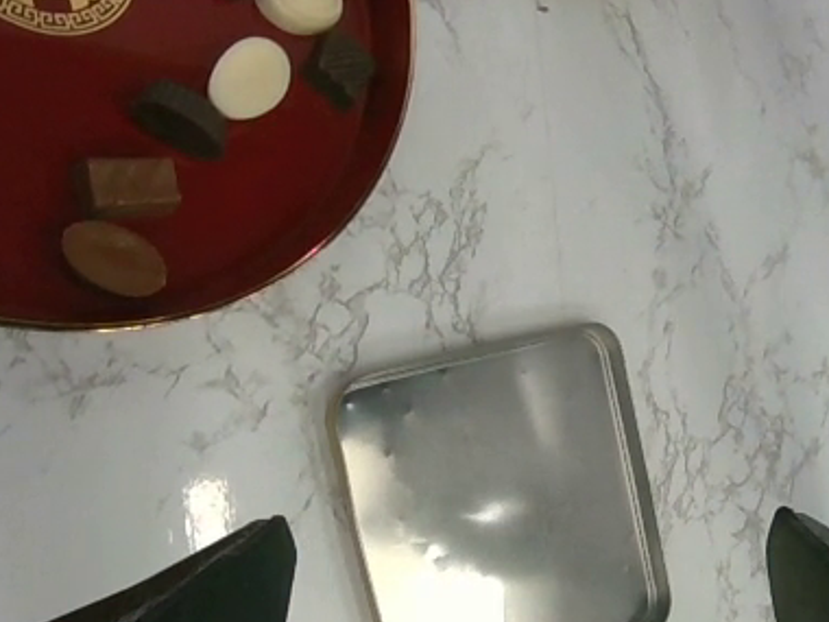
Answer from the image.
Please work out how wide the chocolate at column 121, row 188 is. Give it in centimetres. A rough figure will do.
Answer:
2 centimetres
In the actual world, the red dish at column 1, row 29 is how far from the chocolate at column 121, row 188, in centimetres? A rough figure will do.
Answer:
7 centimetres
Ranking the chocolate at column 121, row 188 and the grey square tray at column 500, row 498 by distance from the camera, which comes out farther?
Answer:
the grey square tray
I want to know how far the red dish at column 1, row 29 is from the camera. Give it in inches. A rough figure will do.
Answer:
12 inches
